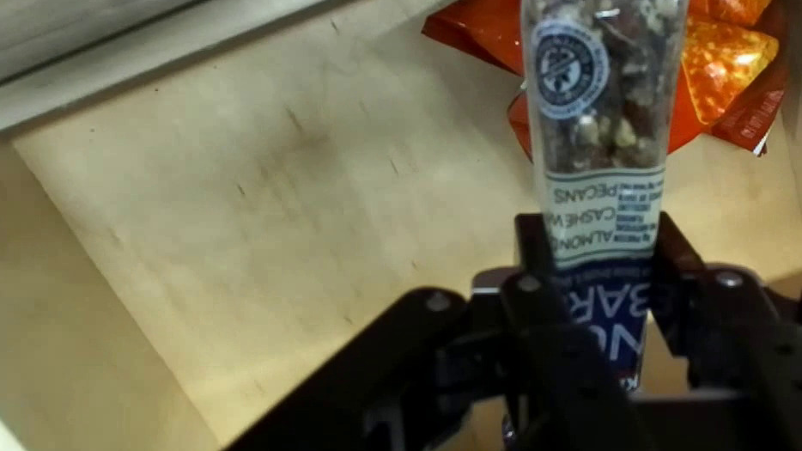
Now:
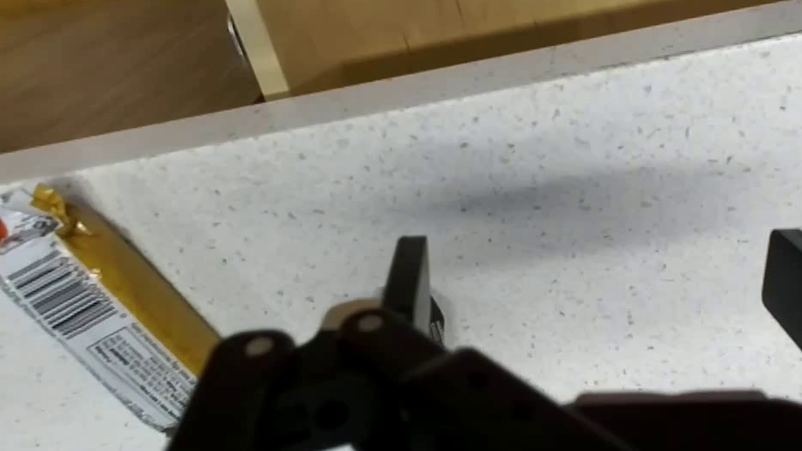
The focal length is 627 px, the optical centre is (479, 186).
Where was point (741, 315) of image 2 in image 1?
out of view
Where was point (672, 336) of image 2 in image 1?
out of view
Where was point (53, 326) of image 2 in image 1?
out of view
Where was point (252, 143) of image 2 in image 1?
out of view
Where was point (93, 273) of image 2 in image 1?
out of view
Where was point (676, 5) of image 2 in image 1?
hidden
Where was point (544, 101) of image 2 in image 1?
out of view
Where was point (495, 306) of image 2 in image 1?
out of view
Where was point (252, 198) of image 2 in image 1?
out of view
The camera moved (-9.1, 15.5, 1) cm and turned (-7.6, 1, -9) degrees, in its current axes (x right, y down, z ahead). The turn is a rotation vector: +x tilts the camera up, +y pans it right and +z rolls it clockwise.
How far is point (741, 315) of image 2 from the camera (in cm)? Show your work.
Same point in image 1: out of view, so can't triangulate
Estimated depth: about 25.9 cm
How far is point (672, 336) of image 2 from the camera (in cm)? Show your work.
Same point in image 1: out of view, so can't triangulate
Estimated depth: about 26.6 cm
